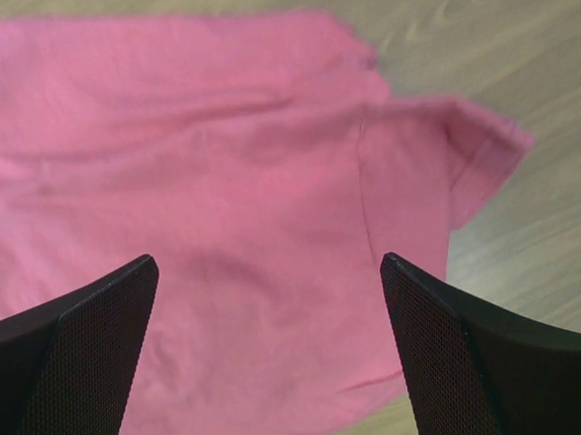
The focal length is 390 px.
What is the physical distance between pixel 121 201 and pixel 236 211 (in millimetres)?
92

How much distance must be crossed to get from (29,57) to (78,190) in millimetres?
112

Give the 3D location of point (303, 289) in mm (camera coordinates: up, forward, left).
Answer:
(-54, 294, -10)

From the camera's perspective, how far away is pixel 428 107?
0.276 meters

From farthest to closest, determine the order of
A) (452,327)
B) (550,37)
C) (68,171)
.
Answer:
1. (68,171)
2. (550,37)
3. (452,327)

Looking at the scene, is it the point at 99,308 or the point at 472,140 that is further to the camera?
the point at 472,140

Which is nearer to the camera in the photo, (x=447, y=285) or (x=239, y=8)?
(x=447, y=285)

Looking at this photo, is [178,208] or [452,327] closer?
[452,327]

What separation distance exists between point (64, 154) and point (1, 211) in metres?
0.073

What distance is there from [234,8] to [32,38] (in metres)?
0.163

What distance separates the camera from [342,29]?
0.278 meters

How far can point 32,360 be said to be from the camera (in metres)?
0.077

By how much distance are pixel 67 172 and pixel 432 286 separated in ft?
0.969

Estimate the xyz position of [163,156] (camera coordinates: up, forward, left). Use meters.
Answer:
(0.047, 0.296, 0.097)

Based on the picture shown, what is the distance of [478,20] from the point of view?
0.269m

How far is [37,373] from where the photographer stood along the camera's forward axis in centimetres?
7.9

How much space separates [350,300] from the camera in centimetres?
29.1

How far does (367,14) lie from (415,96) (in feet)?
0.221

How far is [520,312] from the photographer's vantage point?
0.280 m

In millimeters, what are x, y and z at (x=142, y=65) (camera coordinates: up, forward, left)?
(116, 292, 113)

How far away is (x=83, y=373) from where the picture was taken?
3.80 inches

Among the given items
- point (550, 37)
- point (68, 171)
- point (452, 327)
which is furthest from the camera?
point (68, 171)

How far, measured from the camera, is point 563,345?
6.5 cm
